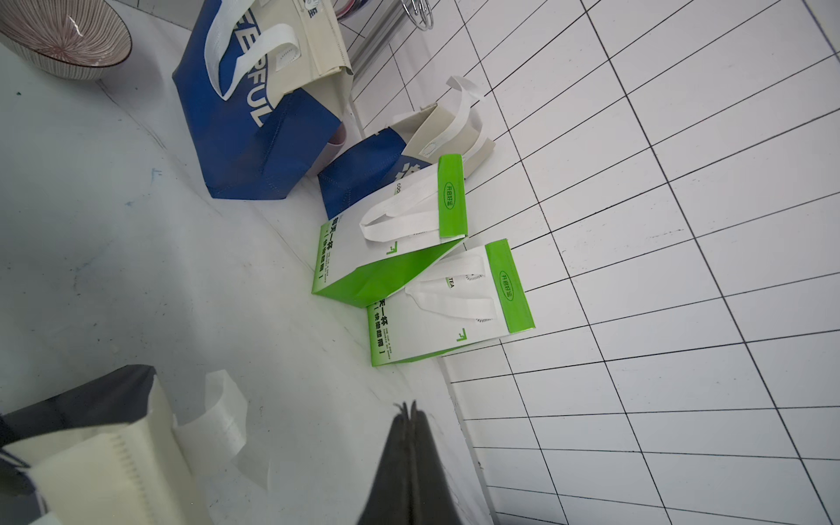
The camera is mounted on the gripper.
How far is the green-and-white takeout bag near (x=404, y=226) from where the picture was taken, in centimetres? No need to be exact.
around 35 centimetres
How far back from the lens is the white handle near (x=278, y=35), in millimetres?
around 290 millimetres
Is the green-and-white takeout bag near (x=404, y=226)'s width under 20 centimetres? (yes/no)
yes
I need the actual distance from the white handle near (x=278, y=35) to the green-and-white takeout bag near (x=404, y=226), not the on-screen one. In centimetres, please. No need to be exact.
around 22 centimetres
